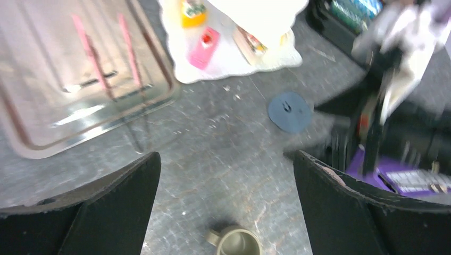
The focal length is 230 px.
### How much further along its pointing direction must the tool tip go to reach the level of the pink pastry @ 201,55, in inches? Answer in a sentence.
Along the tool axis, the pink pastry @ 201,55 sits beyond the tool tip by 10 inches.

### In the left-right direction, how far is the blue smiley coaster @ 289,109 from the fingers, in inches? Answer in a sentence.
Laterally, the blue smiley coaster @ 289,109 lies away from the gripper tips by 5 inches to the right.

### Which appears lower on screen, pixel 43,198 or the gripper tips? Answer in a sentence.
In the image, pixel 43,198 appears lower than the gripper tips.

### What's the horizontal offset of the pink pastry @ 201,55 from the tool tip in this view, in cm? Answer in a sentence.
The off-center distance of the pink pastry @ 201,55 from the gripper centerline is 4 centimeters to the left.

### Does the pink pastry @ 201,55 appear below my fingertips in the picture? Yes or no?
No.

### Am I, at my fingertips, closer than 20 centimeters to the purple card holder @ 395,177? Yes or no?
no

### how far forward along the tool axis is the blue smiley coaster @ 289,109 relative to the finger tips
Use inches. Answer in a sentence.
Depth-wise, along the approach, the blue smiley coaster @ 289,109 lies in front of the fingers by 9 inches.

